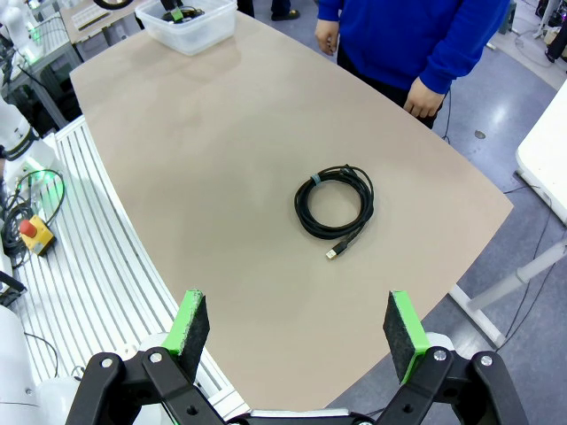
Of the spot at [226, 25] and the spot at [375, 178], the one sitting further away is the spot at [226, 25].
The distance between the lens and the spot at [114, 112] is seventy centimetres.
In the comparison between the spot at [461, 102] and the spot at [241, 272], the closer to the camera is the spot at [241, 272].
